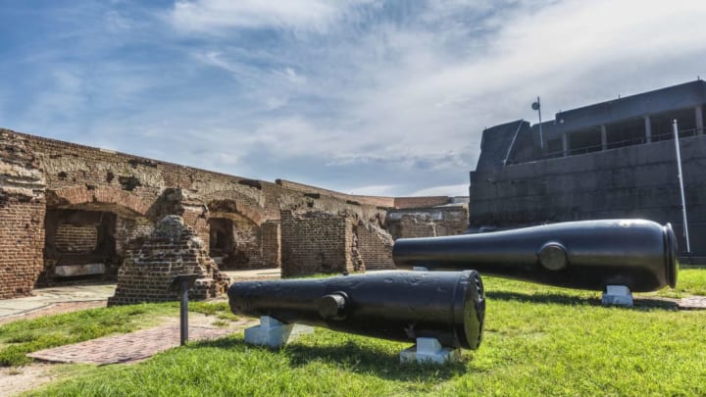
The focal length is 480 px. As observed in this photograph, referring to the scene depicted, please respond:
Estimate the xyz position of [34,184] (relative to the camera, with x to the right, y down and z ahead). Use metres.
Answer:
(-6.94, -0.30, 10.51)

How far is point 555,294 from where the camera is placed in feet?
24.3

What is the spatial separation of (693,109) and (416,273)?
85.3ft

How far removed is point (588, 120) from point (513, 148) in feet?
13.8

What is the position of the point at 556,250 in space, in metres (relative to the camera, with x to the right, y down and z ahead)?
(2.56, 0.65, 6.07)

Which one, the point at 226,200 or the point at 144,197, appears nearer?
the point at 144,197

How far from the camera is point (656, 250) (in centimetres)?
585

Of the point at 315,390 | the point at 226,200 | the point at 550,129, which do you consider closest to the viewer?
the point at 315,390

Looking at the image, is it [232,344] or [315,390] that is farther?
[232,344]

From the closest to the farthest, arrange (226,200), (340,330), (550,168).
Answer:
(340,330) → (226,200) → (550,168)

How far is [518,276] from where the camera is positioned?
264 inches

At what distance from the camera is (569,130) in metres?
27.1

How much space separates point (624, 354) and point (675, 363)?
34cm

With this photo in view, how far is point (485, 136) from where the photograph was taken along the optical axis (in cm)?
3056

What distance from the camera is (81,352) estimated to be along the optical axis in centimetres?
436

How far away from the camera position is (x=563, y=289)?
8.09m

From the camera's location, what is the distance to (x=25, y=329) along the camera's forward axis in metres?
5.61

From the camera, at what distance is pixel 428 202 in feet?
138

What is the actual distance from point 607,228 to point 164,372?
532 cm

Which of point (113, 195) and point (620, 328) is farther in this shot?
point (113, 195)

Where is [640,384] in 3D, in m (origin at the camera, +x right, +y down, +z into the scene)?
(1.71, 1.11, 2.86)

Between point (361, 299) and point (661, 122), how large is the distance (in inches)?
1089

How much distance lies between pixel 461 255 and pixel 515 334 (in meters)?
2.69
